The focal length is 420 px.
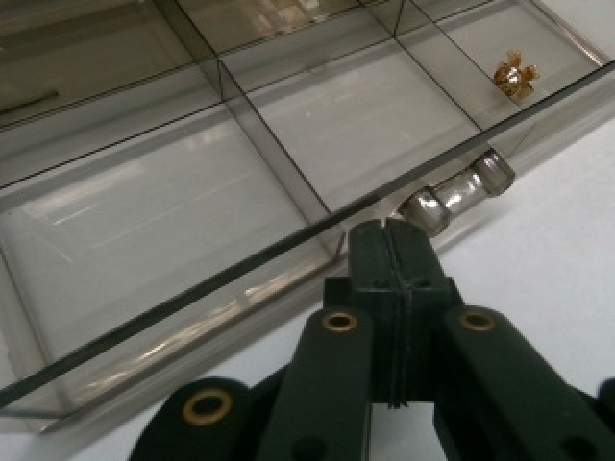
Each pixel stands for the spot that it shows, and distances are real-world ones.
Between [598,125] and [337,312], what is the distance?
14.0cm

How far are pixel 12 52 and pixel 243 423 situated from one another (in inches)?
6.14

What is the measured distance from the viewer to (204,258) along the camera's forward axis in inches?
4.59

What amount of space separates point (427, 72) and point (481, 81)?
0.021m

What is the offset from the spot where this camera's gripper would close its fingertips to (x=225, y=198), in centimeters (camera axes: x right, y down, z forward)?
(-4.3, -1.7, 1.3)

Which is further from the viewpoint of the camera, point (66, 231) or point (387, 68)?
point (387, 68)

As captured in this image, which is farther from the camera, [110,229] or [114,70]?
[114,70]

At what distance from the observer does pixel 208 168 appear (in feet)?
0.429

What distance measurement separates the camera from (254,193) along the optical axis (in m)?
0.127

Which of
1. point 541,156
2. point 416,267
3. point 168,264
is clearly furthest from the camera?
point 541,156

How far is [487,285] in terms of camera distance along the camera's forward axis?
0.380 ft

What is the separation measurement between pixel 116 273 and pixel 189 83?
0.232ft

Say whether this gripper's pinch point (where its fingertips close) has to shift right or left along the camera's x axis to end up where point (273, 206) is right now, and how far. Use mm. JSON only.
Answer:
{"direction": "left", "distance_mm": 28}

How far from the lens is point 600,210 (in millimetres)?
130

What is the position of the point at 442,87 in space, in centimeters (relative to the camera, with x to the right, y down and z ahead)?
(5.1, -5.4, 15.3)

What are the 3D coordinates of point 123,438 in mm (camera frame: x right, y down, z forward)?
(-40, 46, 95)

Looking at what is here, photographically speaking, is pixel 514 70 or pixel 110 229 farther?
pixel 514 70

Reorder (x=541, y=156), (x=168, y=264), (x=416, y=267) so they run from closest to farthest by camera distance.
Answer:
(x=416, y=267) < (x=168, y=264) < (x=541, y=156)

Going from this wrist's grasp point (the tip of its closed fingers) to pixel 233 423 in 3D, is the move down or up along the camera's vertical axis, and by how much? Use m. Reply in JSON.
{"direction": "down", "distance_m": 0.017}

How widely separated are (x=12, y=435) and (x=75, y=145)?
0.079 metres

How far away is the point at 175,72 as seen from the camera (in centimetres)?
14.7

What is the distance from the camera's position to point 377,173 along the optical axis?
13.3 cm

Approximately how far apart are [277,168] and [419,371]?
0.261 feet

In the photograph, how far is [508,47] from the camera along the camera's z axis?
6.54 inches

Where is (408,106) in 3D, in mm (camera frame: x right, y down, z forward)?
(36, -45, 147)

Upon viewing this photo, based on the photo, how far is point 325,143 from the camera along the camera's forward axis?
13.7 centimetres

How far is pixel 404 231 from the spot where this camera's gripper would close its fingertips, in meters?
0.025
